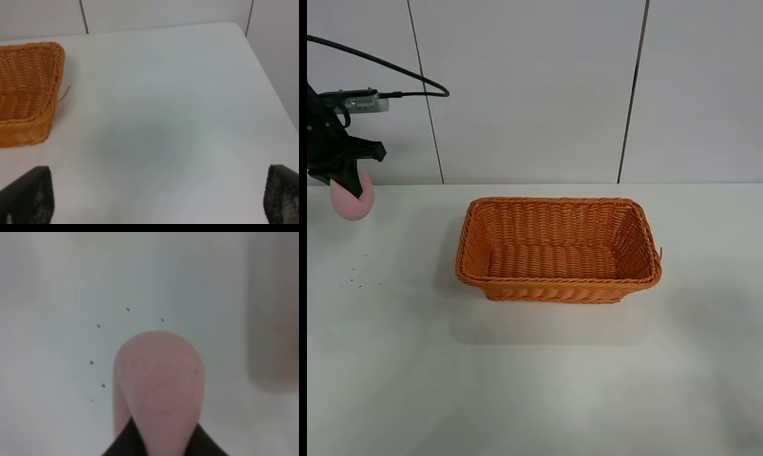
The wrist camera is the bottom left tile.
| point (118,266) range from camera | 243 millimeters |
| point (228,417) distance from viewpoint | 84 millimeters |
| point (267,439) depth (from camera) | 68 millimeters |
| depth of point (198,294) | 259 millimeters |
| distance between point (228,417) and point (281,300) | 235 millimeters |
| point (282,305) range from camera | 272 millimeters |
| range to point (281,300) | 270 millimeters |
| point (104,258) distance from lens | 240 millimeters |
